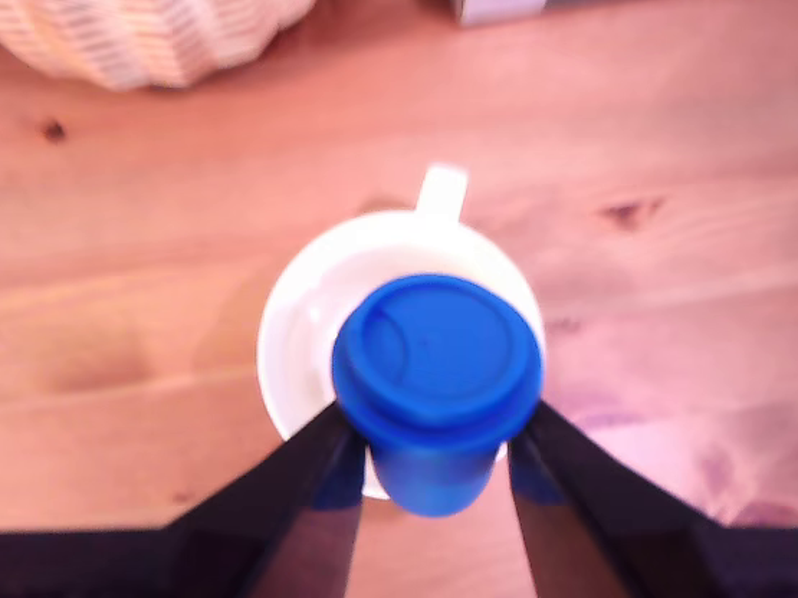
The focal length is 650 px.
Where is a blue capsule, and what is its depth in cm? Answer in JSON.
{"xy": [436, 375], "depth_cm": 9.5}
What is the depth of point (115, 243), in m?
0.274
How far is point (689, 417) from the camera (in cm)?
26.3
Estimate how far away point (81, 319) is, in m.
0.265
